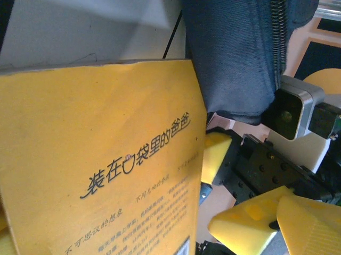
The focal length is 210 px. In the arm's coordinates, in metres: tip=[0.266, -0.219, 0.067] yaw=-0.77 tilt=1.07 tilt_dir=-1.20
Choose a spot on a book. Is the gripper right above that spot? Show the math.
Book: at (106, 159)
Spot straight below the gripper: (124, 177)
Error right in the image ≈ -0.003 m
Error up in the image ≈ 0.016 m
Image right, in the arm's axes = (cos(yaw), sin(yaw)) = (cos(-0.77), sin(-0.77)) = (0.718, -0.696)
Image up, in the arm's axes = (-sin(yaw), cos(yaw)) = (0.696, 0.718)
Move = error right · image right + error up · image up = -0.003 · (0.718, -0.696) + 0.016 · (0.696, 0.718) = (0.009, 0.014) m
Goal = tip + move = (0.266, -0.219) + (0.009, 0.014) = (0.275, -0.205) m
Distance to move = √(0.009² + 0.014²) = 0.017 m
Lined up (within 0.02 m)? 0.017 < 0.02, so yes
